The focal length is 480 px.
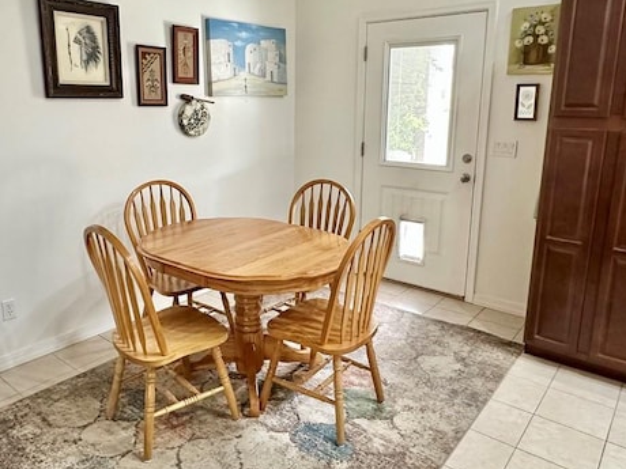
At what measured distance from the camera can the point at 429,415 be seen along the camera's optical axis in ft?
7.50

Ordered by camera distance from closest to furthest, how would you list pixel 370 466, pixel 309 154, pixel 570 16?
pixel 370 466 → pixel 570 16 → pixel 309 154

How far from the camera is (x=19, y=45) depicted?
2.28m

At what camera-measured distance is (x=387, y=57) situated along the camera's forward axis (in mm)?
3493

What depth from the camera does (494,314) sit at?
336cm

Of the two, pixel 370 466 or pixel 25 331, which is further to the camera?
pixel 25 331

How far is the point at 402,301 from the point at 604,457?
1637mm

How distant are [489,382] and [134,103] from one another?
254 centimetres

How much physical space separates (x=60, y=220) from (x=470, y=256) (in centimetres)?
265

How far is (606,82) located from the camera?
2307 mm

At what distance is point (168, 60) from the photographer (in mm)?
2980

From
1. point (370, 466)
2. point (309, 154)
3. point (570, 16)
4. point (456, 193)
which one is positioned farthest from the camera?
point (309, 154)

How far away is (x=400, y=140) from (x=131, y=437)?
8.53 ft

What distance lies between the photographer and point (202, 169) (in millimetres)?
3386

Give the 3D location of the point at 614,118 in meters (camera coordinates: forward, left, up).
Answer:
(2.32, -1.43, 0.55)

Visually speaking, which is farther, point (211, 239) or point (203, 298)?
point (203, 298)

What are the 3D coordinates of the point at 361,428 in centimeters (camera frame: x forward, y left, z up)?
(217, -21, -84)

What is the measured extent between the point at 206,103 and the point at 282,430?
7.15ft

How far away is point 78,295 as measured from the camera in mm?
2809

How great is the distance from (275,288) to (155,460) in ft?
2.71

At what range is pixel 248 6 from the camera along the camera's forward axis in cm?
348

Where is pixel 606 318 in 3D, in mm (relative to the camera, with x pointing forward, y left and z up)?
(2538, -1479, -420)

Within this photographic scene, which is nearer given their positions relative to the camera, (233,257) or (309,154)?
(233,257)
